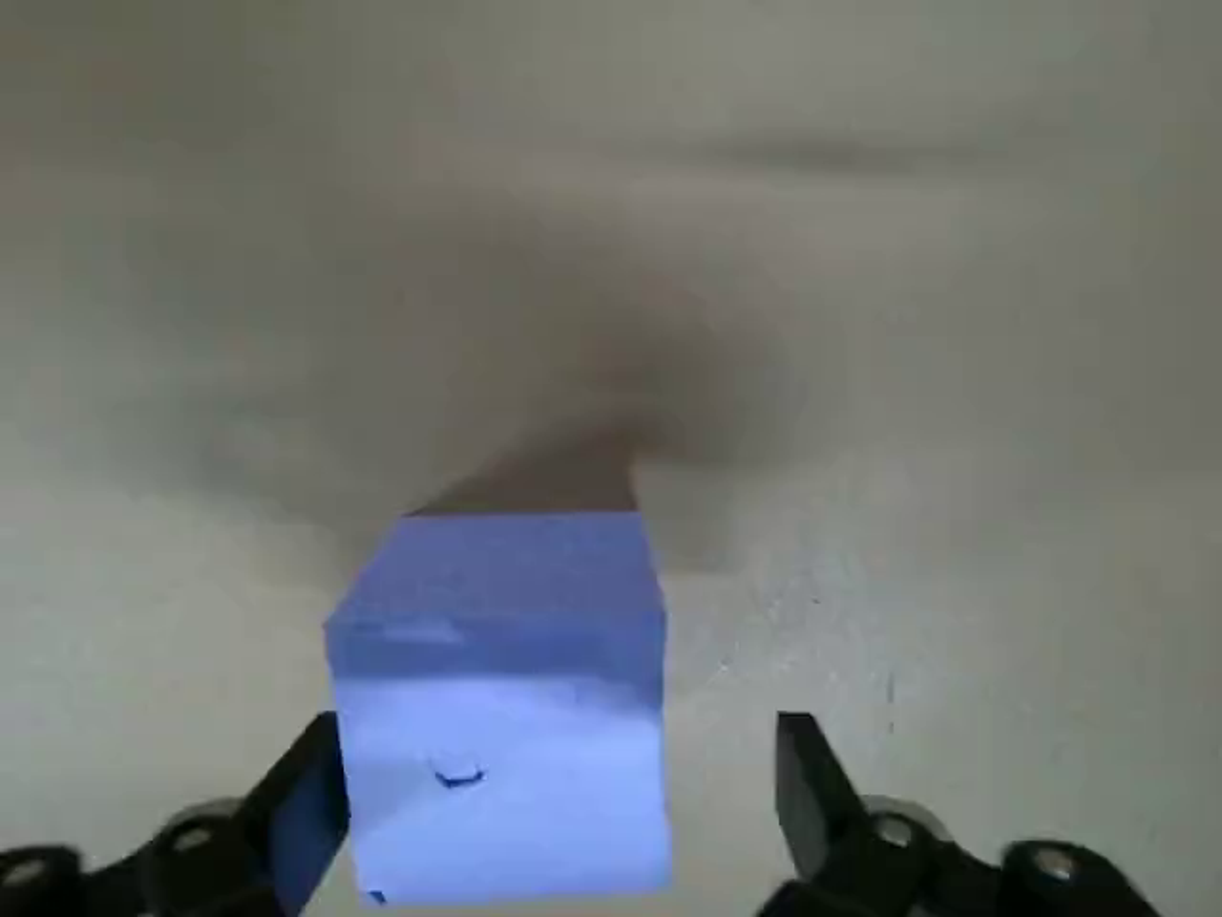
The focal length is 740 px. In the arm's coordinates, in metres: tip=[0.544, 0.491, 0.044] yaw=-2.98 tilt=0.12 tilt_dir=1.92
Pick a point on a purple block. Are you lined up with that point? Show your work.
Purple block: at (506, 707)
Going straight down, the gripper lands at: (573, 720)
Error right in the picture ≈ -0.010 m
Error up in the picture ≈ 0.020 m
Picture right, in the arm's axes = (cos(yaw), sin(yaw)) = (cos(-2.98), sin(-2.98)) = (-0.987, -0.161)
Picture up, in the arm's axes = (-sin(yaw), cos(yaw)) = (0.161, -0.987)
Move = error right × picture right + error up × picture up = -0.010 × (-0.987, -0.161) + 0.020 × (0.161, -0.987) = (0.013, -0.018) m
Target = tip + move = (0.544, 0.491) + (0.013, -0.018) = (0.557, 0.473) m
Length of the move = √(0.013² + (-0.018)²) = 0.022 m
Lined up (within 0.02 m)? 0.022 ≥ 0.02, so no
